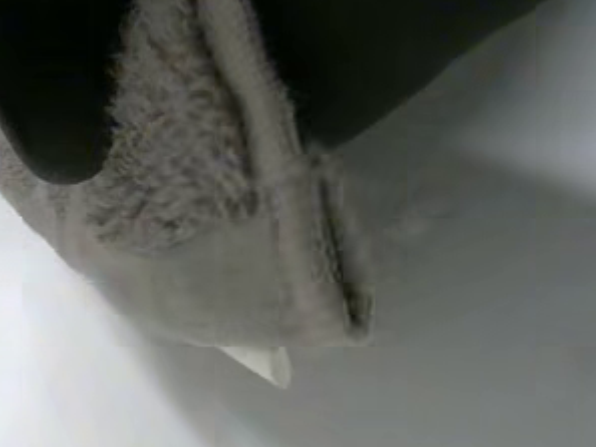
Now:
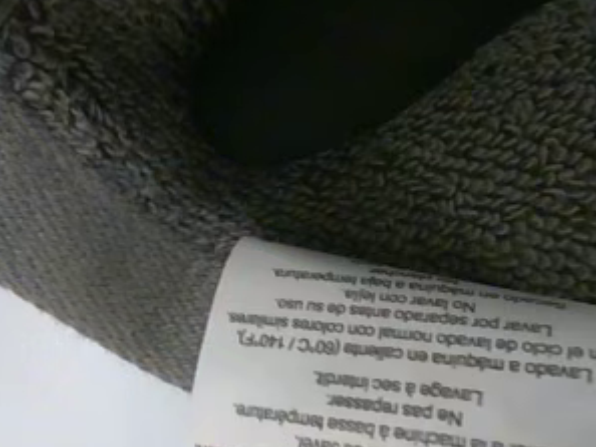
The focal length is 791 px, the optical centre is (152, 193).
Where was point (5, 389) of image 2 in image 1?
out of view
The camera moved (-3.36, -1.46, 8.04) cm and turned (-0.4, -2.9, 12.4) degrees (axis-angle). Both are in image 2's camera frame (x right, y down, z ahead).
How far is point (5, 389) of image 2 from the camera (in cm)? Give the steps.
Match in image 1: out of view, so can't triangulate
Depth by eye ≈ 28.3 cm
